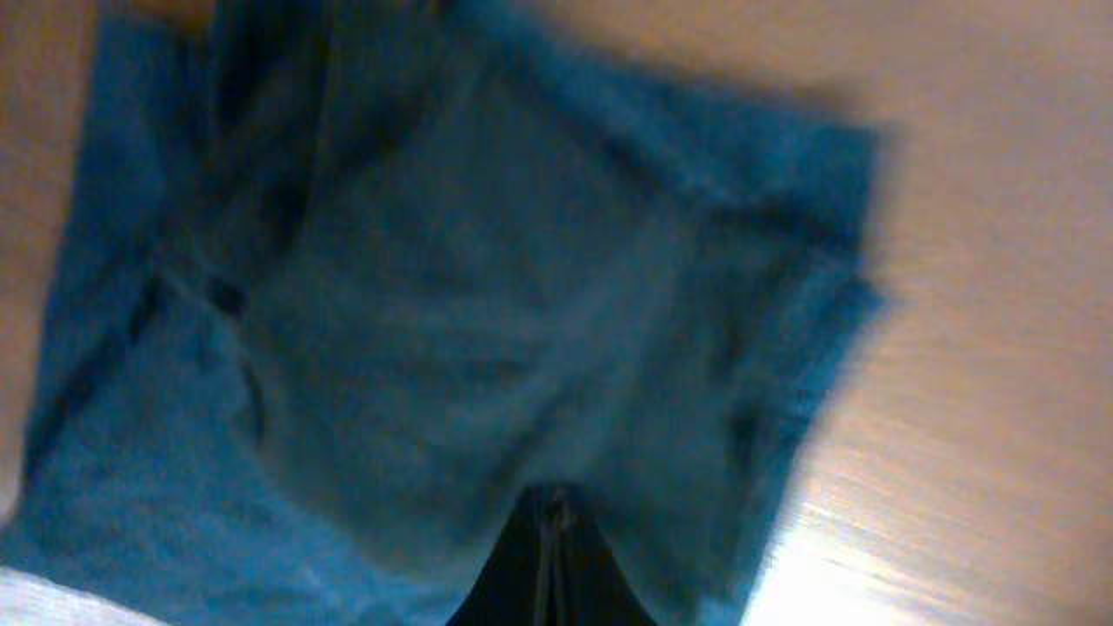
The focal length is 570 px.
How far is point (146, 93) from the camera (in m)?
0.205
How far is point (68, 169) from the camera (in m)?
0.208
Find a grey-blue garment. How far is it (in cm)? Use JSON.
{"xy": [499, 242], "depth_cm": 22.3}
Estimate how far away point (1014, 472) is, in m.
0.282
